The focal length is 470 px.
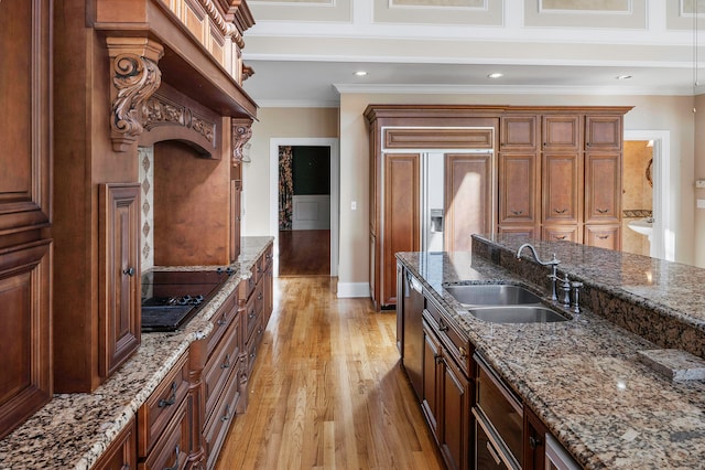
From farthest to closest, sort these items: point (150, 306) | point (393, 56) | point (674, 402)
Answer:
1. point (393, 56)
2. point (150, 306)
3. point (674, 402)

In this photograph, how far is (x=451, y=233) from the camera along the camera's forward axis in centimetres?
520

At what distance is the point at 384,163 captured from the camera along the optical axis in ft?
16.8

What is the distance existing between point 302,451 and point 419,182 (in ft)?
11.0

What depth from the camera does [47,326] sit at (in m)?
1.19

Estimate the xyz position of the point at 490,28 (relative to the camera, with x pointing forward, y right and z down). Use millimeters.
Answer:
(4566, 1337, -1997)

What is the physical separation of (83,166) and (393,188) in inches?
161

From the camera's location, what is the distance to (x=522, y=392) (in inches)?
47.5

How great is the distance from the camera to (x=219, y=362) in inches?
88.7

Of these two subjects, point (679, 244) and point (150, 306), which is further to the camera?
point (679, 244)

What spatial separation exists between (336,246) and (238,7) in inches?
181

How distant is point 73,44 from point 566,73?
16.5ft

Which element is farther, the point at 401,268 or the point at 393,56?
the point at 393,56

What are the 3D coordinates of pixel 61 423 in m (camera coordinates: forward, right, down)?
(1.09, -0.67, 0.43)

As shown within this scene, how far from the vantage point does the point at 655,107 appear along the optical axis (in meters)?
6.04

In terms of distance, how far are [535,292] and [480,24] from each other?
10.6ft

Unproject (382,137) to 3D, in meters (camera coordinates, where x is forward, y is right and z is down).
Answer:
(5.08, 0.33, -1.05)

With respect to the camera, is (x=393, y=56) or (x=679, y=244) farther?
(x=679, y=244)

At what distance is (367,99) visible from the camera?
5.64 meters

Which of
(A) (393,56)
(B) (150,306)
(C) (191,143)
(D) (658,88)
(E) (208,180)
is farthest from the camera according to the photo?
(D) (658,88)

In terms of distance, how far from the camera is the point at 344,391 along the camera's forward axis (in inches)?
124

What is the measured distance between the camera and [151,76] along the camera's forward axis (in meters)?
1.32

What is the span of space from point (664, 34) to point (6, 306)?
5826mm
